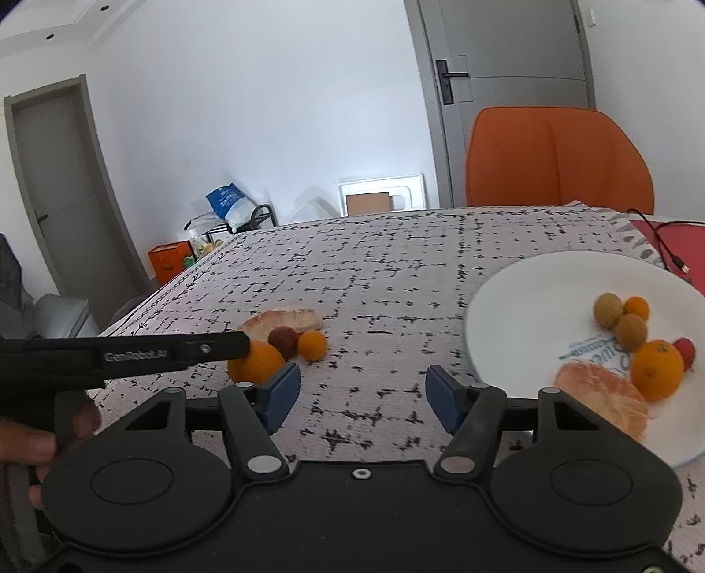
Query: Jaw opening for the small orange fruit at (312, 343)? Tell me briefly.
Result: That'd be about 23 mm.
